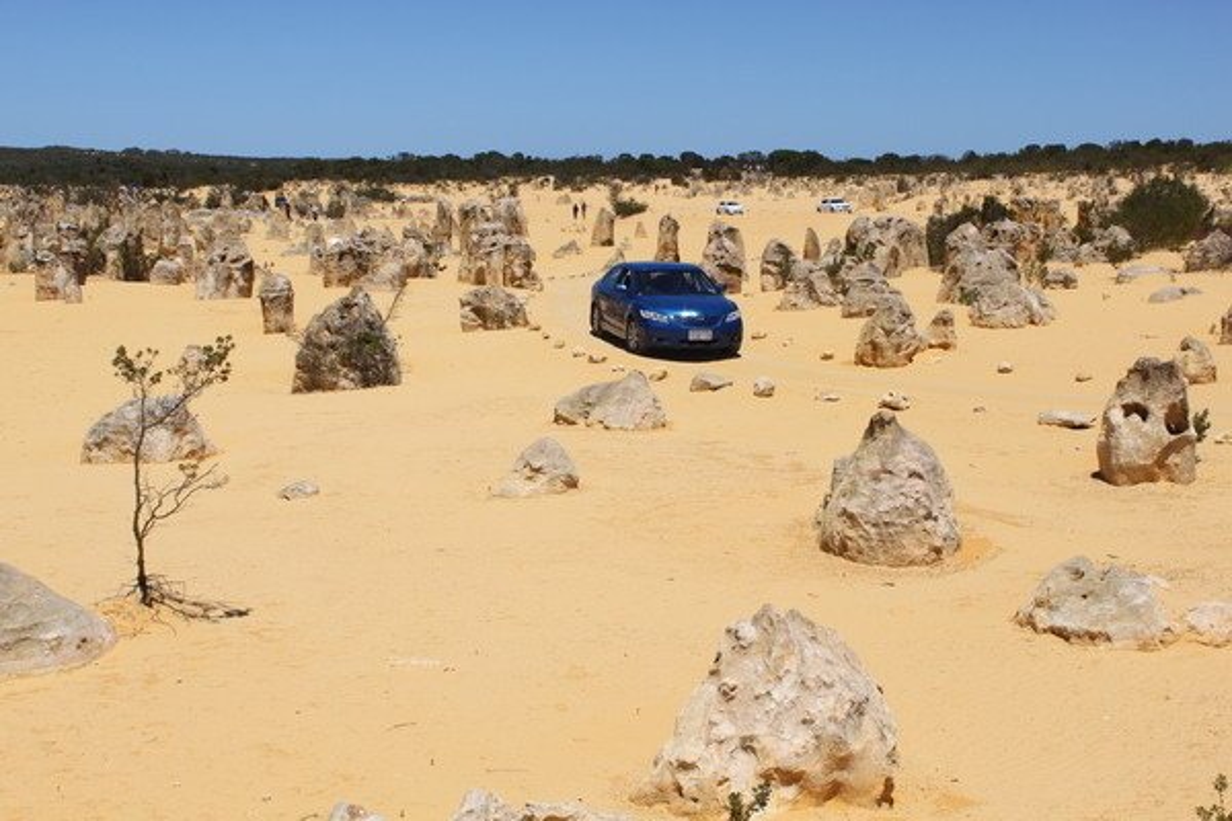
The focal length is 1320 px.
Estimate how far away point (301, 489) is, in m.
12.01
